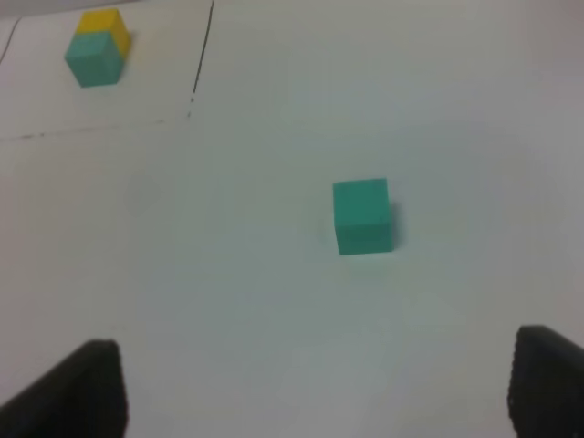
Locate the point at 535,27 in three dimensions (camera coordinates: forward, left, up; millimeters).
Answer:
(550, -236, 188)

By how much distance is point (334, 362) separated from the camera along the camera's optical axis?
369mm

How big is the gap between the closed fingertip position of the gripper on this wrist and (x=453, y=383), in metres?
0.260

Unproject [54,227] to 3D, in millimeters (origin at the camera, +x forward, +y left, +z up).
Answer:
(476, 203, -7)

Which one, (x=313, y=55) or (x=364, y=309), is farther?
(x=313, y=55)

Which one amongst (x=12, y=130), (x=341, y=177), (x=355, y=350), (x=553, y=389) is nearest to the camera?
(x=553, y=389)

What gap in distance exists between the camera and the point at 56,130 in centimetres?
55.3

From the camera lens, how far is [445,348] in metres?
0.365

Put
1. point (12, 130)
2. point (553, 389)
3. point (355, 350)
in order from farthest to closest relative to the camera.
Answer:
point (12, 130), point (355, 350), point (553, 389)

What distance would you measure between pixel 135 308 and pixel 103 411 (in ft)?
1.066

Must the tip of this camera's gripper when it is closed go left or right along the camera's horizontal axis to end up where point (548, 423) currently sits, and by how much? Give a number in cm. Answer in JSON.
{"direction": "right", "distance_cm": 4.3}

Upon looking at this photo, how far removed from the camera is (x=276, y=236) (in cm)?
43.9

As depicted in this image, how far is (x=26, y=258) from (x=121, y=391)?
0.392 meters

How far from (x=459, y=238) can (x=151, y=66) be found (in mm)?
376

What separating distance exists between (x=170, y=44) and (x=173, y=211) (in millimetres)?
241

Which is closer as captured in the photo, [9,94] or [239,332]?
[239,332]

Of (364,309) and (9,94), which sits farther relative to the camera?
(9,94)

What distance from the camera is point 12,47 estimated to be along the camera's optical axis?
657 mm

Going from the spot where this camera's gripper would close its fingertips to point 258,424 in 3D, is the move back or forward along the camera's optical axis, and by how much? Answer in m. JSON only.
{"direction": "forward", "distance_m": 0.230}

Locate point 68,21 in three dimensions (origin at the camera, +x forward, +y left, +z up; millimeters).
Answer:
(675, 271, 239)

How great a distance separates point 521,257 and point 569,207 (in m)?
0.061

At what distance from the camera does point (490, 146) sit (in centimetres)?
46.6

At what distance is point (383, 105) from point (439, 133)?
2.42 inches

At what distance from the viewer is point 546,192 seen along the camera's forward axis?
43.1 centimetres

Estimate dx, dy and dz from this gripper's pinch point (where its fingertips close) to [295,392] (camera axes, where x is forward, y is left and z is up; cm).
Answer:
(24.0, 0.2, -8.2)

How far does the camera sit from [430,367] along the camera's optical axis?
0.359 meters

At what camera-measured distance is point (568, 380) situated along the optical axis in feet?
0.314
